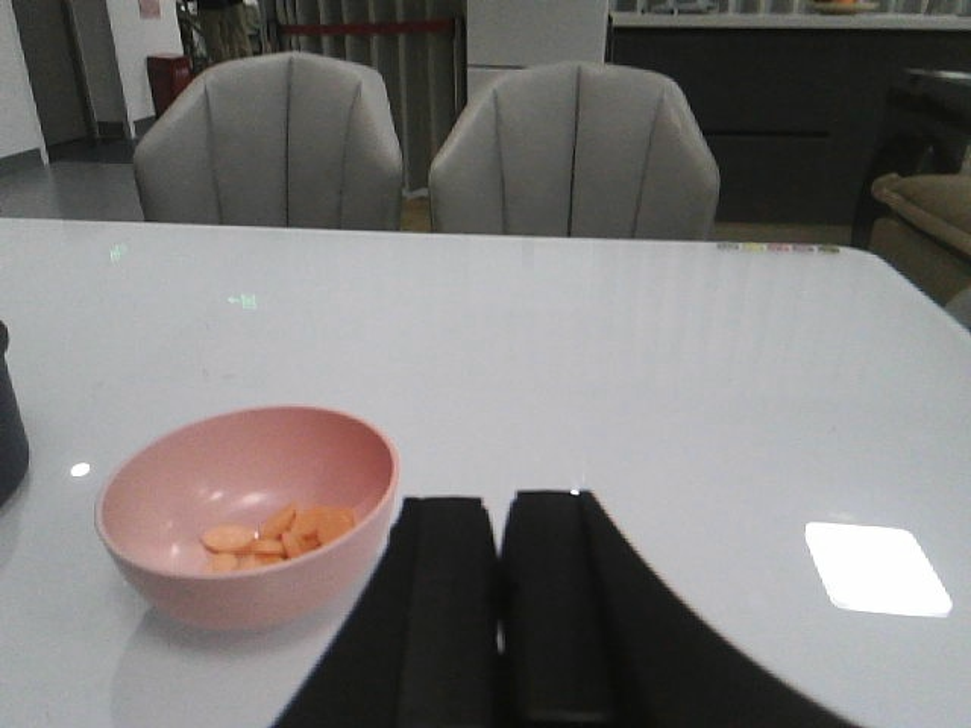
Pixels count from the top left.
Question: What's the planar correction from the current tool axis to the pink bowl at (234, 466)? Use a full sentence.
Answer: It's 13.9 centimetres left and 13.2 centimetres down in the gripper's frame.

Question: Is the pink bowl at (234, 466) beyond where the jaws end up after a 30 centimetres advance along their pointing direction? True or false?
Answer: False.

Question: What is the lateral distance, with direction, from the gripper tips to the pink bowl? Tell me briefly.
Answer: Approximately 13.9 centimetres left.

